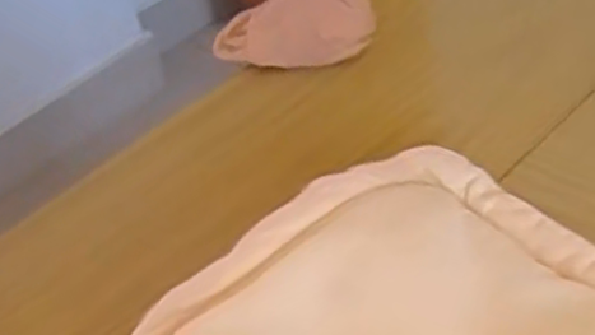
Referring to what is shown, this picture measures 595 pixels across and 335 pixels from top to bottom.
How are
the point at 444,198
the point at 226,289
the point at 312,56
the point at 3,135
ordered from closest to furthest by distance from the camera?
the point at 226,289 → the point at 444,198 → the point at 312,56 → the point at 3,135

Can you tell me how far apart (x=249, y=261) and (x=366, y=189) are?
6.9 cm

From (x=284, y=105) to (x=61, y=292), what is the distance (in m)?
0.16

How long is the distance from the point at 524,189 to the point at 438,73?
101 millimetres

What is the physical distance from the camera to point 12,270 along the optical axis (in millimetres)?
432

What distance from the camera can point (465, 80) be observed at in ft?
1.64

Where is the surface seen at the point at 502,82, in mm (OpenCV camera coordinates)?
(114, -47, 496)

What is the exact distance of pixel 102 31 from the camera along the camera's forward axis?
1.65 m

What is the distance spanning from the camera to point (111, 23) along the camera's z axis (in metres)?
1.66

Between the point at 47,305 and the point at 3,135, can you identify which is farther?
the point at 3,135

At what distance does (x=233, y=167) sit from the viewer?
0.47 meters

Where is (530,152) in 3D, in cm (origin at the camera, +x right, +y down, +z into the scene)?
(11.9, -0.8, 45.5)

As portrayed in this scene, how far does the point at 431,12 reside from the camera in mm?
558

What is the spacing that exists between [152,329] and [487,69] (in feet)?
0.86

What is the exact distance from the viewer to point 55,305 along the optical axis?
416 mm

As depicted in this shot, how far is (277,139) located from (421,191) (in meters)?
0.10

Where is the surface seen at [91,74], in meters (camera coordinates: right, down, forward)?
(-0.377, -0.169, 1.666)

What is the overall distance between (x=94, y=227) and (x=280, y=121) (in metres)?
0.12

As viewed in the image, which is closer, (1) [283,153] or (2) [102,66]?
(1) [283,153]

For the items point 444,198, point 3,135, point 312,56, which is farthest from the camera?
point 3,135

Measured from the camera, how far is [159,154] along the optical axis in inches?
18.91

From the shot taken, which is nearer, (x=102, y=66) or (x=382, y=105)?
(x=382, y=105)

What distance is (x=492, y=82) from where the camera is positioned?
0.50 meters
